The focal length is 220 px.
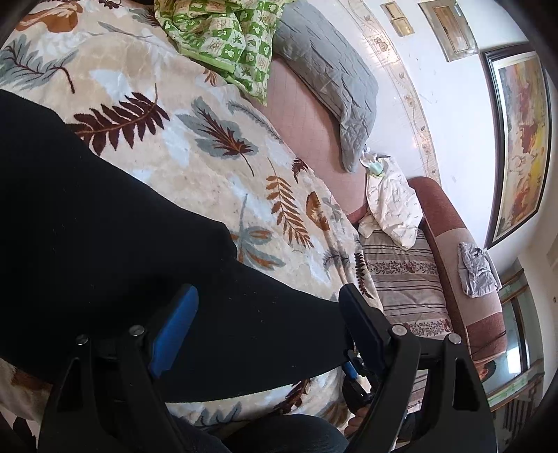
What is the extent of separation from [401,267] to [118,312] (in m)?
0.842

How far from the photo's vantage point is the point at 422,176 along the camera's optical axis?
971 mm

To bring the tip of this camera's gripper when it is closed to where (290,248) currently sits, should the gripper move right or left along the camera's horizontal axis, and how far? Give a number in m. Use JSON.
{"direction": "right", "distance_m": 0.036}

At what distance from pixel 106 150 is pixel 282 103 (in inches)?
20.84

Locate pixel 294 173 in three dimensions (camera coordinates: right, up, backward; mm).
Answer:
(66, 133, -506)

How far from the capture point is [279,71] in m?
0.482

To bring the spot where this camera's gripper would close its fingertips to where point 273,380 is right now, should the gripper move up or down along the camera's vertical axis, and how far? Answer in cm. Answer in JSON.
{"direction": "down", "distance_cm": 12.1}

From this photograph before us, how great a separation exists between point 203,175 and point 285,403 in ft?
0.923

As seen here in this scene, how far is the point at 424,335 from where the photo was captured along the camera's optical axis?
476 millimetres

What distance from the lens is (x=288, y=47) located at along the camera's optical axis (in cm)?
41.3

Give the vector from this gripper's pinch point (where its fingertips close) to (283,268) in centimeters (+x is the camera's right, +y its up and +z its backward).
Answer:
(2.2, -2.2, -16.4)

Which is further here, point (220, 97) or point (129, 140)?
point (220, 97)

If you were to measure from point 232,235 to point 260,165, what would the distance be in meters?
0.180

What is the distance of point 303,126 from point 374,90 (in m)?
0.324

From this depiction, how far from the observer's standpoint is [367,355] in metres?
0.071

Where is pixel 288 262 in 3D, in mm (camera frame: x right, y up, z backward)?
(31, -51, -314)

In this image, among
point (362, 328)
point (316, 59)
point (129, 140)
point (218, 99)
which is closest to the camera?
point (362, 328)

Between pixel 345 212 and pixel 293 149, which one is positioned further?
pixel 345 212

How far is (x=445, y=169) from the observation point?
0.912 m

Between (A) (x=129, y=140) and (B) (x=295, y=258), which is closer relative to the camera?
(A) (x=129, y=140)

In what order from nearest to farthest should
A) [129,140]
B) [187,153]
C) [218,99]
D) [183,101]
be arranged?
[129,140], [187,153], [183,101], [218,99]

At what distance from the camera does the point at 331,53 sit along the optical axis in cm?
42.1

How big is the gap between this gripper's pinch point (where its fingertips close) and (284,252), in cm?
18.6

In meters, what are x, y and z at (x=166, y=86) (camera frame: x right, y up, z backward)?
(-0.136, 0.190, -0.218)

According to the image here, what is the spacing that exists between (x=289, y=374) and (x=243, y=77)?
55.1 cm

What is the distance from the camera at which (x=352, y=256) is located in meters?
0.645

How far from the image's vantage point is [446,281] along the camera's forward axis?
0.593 metres
